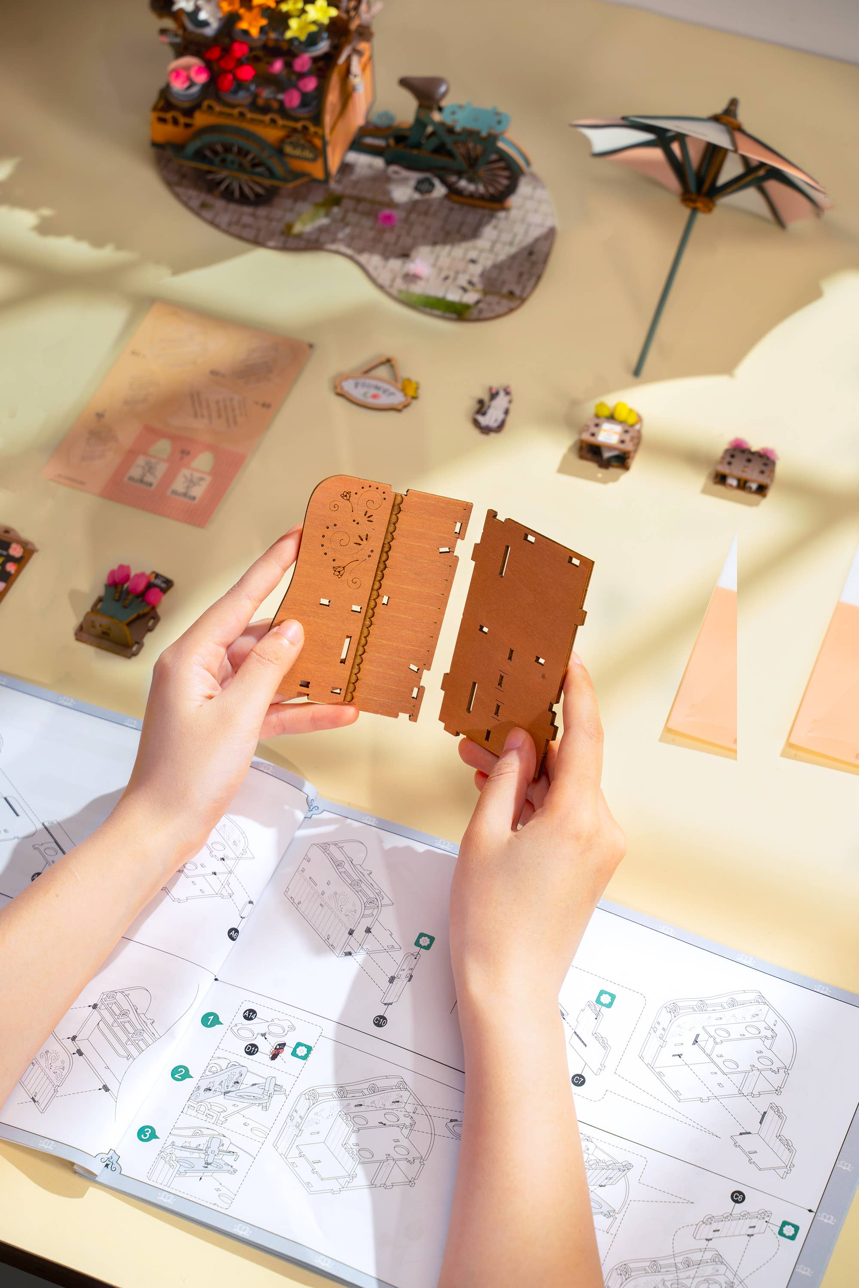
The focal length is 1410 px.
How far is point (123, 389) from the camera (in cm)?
76.4
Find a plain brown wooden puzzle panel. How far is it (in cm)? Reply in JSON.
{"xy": [514, 637], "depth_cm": 56.4}
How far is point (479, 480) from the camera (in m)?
0.74
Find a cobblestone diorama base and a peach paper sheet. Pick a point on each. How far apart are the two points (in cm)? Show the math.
Cobblestone diorama base: pixel (388, 254), depth: about 82.5 cm
Peach paper sheet: pixel (179, 412), depth: about 75.5 cm
Offset in the image plane: about 15.1 cm
Depth offset = 82.5 - 75.5 = 7.0 cm
Total distance = sqrt(offset in the image plane^2 + depth offset^2) = sqrt(15.1^2 + 7.0^2) = 16.6 cm
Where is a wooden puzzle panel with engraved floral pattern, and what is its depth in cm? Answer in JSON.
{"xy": [370, 593], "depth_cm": 58.5}
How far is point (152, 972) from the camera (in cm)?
57.3
